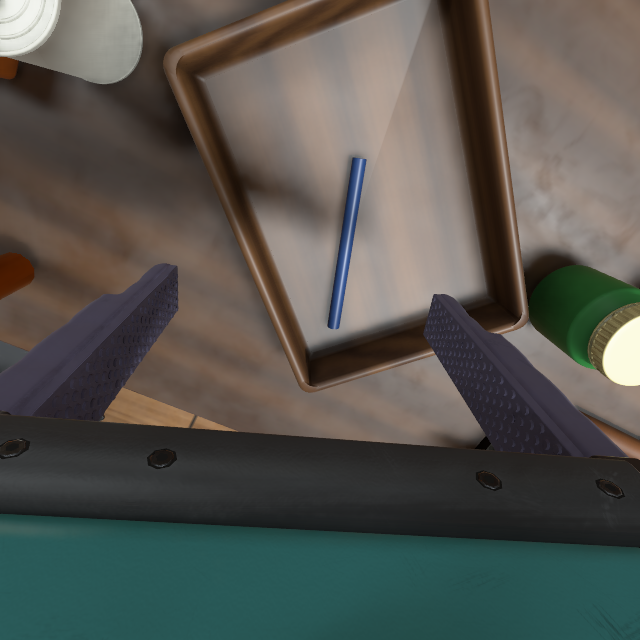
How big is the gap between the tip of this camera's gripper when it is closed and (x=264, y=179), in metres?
0.12

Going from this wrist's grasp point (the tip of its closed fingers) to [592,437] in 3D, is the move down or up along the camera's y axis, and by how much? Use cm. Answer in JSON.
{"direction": "down", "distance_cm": 4.1}

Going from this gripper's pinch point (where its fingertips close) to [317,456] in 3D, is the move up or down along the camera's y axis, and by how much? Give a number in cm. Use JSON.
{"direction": "down", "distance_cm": 3.5}

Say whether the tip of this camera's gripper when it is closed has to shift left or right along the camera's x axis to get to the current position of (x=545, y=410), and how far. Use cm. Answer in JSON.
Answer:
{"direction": "right", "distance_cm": 7.3}

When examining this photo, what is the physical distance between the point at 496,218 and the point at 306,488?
0.27 m

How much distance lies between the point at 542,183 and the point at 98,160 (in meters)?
0.33

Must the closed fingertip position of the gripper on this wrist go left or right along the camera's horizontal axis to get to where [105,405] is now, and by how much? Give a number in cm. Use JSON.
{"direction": "left", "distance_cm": 6.2}

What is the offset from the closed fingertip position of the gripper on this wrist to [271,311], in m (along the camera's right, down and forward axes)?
(-0.027, 0.004, 0.077)

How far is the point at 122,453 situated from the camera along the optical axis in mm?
69

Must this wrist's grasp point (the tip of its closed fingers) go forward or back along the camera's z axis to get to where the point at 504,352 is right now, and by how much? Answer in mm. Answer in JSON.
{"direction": "back", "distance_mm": 57}

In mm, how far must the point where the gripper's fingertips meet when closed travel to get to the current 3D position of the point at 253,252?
80

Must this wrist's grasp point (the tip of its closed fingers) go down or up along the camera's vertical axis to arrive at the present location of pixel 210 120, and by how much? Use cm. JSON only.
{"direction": "up", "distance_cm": 12.2}

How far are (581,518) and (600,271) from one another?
337mm

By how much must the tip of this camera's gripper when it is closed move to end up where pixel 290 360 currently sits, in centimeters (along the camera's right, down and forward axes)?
(-1.5, 4.0, 9.4)

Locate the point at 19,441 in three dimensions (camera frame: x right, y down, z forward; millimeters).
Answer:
(-51, 20, 68)

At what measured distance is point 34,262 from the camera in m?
0.31

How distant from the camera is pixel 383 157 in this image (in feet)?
0.94

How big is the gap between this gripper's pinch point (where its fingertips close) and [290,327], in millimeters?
107

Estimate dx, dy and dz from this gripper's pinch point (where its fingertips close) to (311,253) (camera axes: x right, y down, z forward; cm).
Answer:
(0.0, -4.2, 10.4)

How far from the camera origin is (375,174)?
11.42 inches
